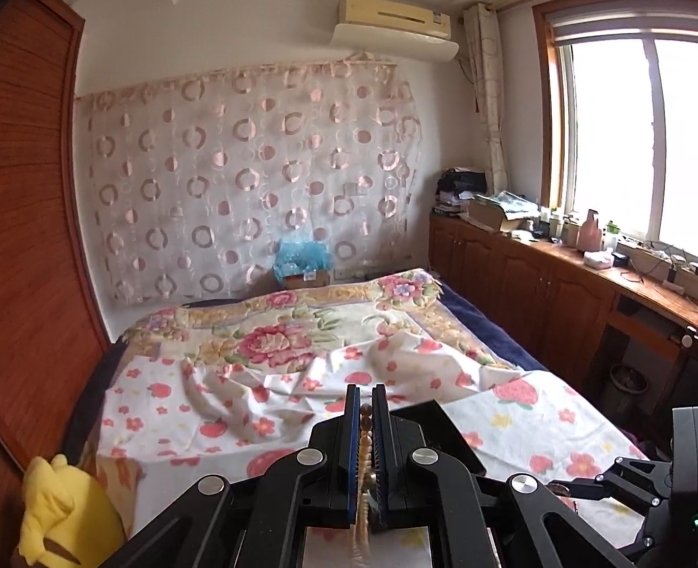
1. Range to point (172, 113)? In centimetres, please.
Approximately 154.0 centimetres.
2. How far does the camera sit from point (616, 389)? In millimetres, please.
1089 millimetres.
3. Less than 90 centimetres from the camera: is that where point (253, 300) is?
no
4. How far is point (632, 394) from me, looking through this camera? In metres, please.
1.005 metres or so.
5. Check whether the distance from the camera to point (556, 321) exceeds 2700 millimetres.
no
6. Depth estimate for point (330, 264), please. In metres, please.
Looks like 2.117 metres.
